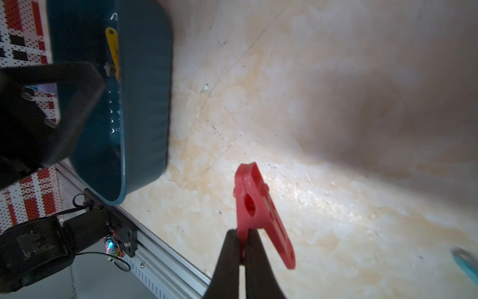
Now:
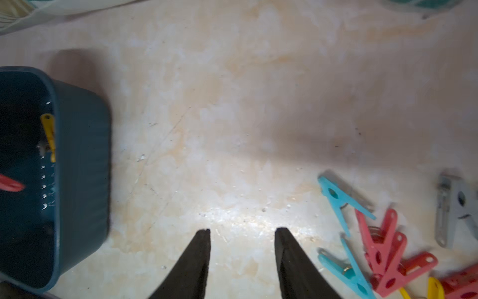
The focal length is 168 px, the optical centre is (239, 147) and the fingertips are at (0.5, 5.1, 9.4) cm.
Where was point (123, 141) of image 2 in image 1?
[185, 66]
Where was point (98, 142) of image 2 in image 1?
[161, 63]
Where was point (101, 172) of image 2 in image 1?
[162, 99]
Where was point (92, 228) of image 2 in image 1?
[152, 158]
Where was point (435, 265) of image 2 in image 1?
out of view
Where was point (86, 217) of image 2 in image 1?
[148, 144]
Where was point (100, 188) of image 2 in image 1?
[161, 118]
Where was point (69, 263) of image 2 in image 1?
[134, 185]
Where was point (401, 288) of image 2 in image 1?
out of view
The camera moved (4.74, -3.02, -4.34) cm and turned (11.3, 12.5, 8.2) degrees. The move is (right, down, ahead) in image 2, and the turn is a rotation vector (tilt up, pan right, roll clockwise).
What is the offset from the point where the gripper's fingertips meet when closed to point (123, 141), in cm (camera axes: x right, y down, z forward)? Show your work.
Same point in image 1: (185, 66)
Lens distortion: small, but non-square pixels can throw off triangulation
Depth by eye ≈ 23.7 cm
Right of the camera ≈ -16.6 cm
Down from the camera ≈ -0.8 cm
From the fingertips = (right, down, depth) - fingertips = (-16.6, -0.8, 23.7) - (0.5, 5.1, 9.4) = (-17.1, -5.9, 14.3) cm
Between the fingers? no
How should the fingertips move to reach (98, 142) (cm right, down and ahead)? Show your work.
Same point in image 1: (161, 63)
Lens distortion: small, but non-square pixels can throw off triangulation
Depth by eye ≈ 21.8 cm
Right of the camera = (x - centre x) * depth / focal length = (98 - 239) * 21.8 / 168 = -18.3 cm
Down from the camera = (y - centre y) * depth / focal length = (142 - 147) * 21.8 / 168 = -0.6 cm
From the fingertips = (right, down, depth) - fingertips = (-18.3, -0.6, 21.8) - (0.5, 5.1, 9.4) = (-18.8, -5.7, 12.4) cm
Between the fingers? no
